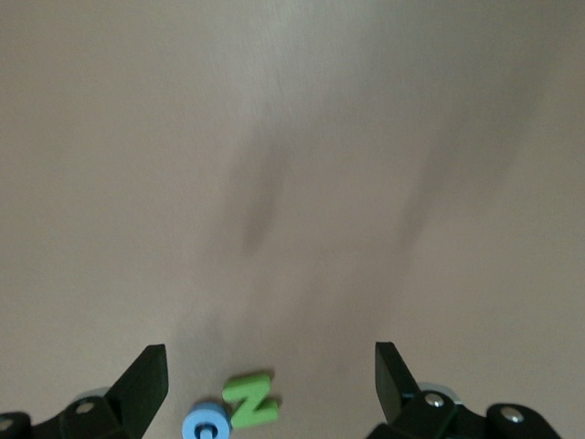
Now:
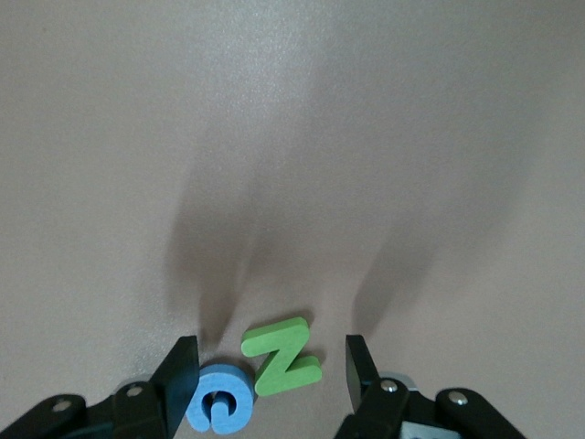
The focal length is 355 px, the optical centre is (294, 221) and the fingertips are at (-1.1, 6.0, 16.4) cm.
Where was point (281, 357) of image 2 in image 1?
[249, 401]
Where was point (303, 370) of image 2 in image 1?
[264, 411]
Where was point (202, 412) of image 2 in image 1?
[194, 436]
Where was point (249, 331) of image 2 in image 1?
[228, 381]
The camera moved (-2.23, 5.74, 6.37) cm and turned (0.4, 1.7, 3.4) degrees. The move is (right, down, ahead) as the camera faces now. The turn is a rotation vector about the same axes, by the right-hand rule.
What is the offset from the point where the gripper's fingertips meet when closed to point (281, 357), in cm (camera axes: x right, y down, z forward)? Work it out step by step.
Same point in image 1: (249, 401)
Lens distortion: small
With the camera's turn undone = (249, 401) rotated by (-0.4, -1.7, -3.4) degrees = (249, 408)
Disparity in y = 408 - 357 = 51 px
Pixels from centre = 408 - 221 = 187 px
Depth = (focal length * move down - pixels from centre * move ahead) / disparity = (355 * 5.74 - 187 * 6.37) / 51 = (2037.7 - 1191.19) / 51 = 846.51 / 51 = 16.6 cm
Right of the camera = (x - centre x) * depth / focal length = (281 - 294) * 16.6 / 355 = -0.6 cm
Down from the camera = (y - centre y) * depth / focal length = (357 - 221) * 16.6 / 355 = 6.4 cm
From the fingertips = (right, down, depth) - fingertips = (-0.6, 6.4, 16.6) - (-1.1, 6.0, 16.4) = (0.5, 0.4, 0.2) cm
Between the fingers? yes
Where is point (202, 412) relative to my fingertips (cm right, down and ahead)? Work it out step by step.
Same point in image 1: (194, 436)
Lens distortion: small
With the camera's turn undone = (194, 436) rotated by (-0.4, -1.7, -3.4) degrees = (195, 447)
Disparity in y = 447 - 412 = 35 px
Pixels from centre = 447 - 221 = 226 px
Depth = (focal length * move down - pixels from centre * move ahead) / disparity = (355 * 5.74 - 226 * 6.37) / 35 = (2037.7 - 1439.62) / 35 = 598.08 / 35 = 17.1 cm
Right of the camera = (x - centre x) * depth / focal length = (202 - 294) * 17.1 / 355 = -4.4 cm
Down from the camera = (y - centre y) * depth / focal length = (412 - 221) * 17.1 / 355 = 9.2 cm
From the fingertips = (right, down, depth) - fingertips = (-4.4, 9.2, 17.1) - (-1.1, 6.0, 16.4) = (-3.3, 3.2, 0.7) cm
Between the fingers? no
